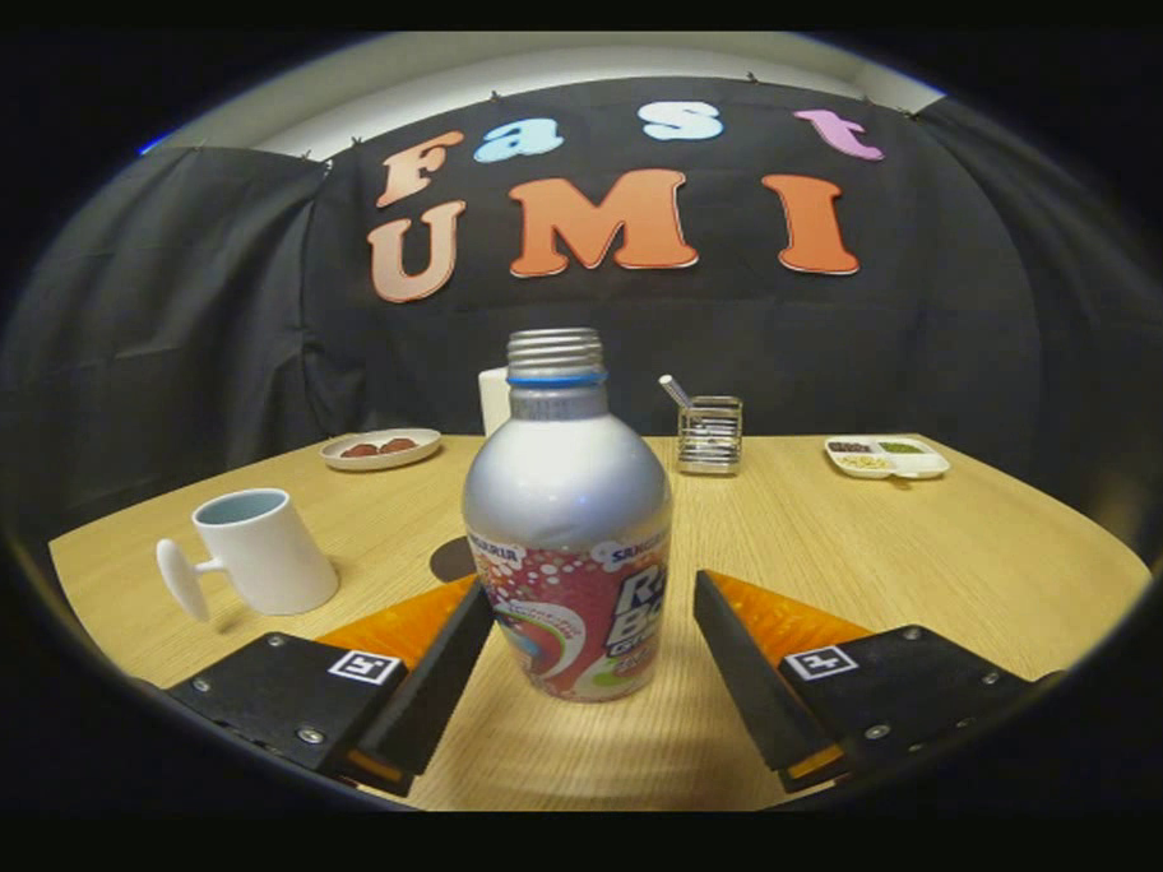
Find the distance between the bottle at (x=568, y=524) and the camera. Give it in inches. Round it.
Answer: The depth is 5 in.
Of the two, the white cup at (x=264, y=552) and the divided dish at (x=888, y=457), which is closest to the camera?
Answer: the white cup
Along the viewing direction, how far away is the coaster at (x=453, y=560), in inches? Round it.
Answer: It's roughly 13 in from the lens.
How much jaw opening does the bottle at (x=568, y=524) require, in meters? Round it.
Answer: The bottle at (x=568, y=524): about 0.07 m.
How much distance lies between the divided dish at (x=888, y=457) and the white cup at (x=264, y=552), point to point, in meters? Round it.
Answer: ~0.67 m
